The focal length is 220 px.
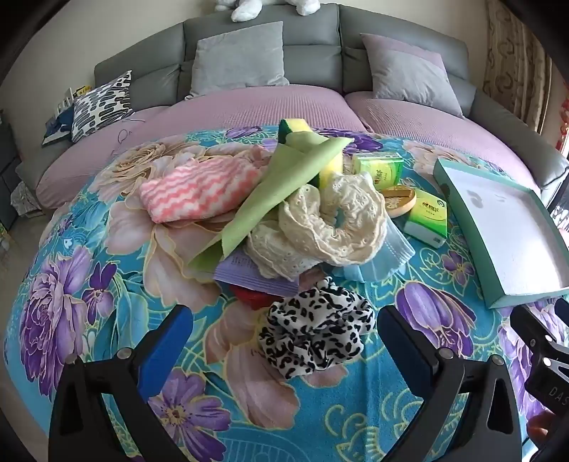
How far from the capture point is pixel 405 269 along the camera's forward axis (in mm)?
180

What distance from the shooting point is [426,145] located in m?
0.350

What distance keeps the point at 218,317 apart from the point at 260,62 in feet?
2.866

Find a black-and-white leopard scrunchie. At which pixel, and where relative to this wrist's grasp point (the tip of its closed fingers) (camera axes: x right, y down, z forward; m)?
(314, 332), offset (0.018, 0.015, -0.014)

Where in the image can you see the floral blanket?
(88, 284)

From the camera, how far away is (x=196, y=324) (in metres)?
0.156

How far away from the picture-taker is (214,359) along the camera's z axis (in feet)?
0.451

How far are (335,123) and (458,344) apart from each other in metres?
0.467

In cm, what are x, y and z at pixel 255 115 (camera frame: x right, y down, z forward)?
(-6.4, -29.8, 44.0)

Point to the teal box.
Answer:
[511,299]

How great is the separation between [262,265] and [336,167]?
0.342ft

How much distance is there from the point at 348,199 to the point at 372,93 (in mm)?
836

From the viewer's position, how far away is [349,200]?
14.3 centimetres

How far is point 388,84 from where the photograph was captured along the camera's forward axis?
1.825ft

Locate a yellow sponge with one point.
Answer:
[330, 167]

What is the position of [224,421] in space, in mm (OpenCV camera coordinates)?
(-40, 119, 108)

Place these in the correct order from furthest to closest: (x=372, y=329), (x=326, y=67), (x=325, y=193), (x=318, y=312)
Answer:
(x=326, y=67) → (x=325, y=193) → (x=372, y=329) → (x=318, y=312)

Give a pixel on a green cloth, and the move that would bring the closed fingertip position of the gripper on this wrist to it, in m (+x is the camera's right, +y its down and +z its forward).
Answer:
[281,184], offset (-0.001, -0.076, 0.018)

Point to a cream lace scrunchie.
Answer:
(330, 227)

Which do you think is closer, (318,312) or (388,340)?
(388,340)

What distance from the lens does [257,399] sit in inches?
4.66

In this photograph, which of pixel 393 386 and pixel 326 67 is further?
pixel 326 67

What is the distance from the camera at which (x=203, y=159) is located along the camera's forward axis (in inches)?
12.10
